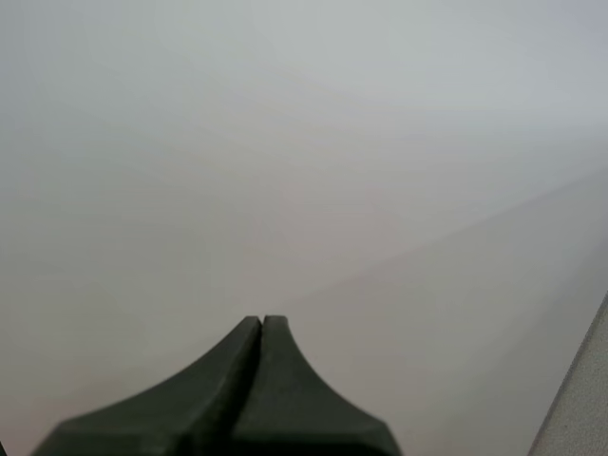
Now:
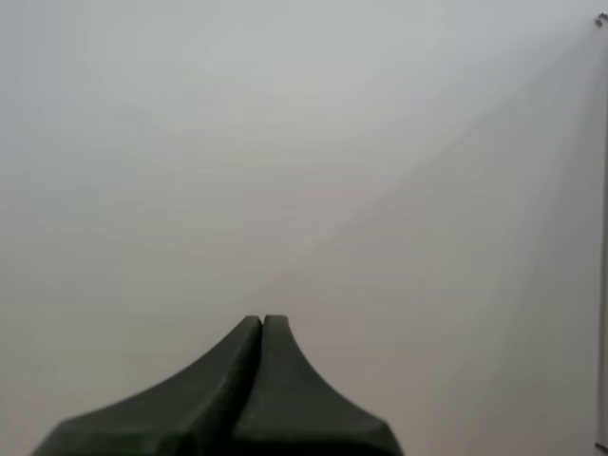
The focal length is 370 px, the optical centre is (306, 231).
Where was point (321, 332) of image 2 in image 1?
hidden
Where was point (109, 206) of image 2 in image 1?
[59, 194]
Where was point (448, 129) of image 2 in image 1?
[473, 201]
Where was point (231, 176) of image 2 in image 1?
[210, 194]
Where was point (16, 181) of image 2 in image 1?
out of view
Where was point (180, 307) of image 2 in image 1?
[130, 315]
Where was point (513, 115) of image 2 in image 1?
[549, 202]
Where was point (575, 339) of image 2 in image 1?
[520, 424]
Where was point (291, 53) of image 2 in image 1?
[314, 63]
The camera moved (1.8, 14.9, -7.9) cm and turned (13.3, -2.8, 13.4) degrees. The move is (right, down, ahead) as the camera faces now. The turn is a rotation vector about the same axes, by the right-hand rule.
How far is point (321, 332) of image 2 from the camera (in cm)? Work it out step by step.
In image 1: hidden, so can't triangulate
Depth by eye: about 50.6 cm
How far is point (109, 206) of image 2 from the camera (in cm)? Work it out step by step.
In image 1: (59, 194)
Lens distortion: small
Corrected for the turn = (59, 194) rotated by (-13.3, 2.8, -13.4) degrees = (87, 335)
Disparity in y = 335 - 206 = 129 px
Pixels from centre = 335 - 231 = 104 px
Depth = (focal length * move down - pixels from centre * move ahead) / disparity = (370 * 14.9 - 104 * (-7.9)) / 129 = (5513 - (-821.6)) / 129 = 6334.6 / 129 = 49.1 cm
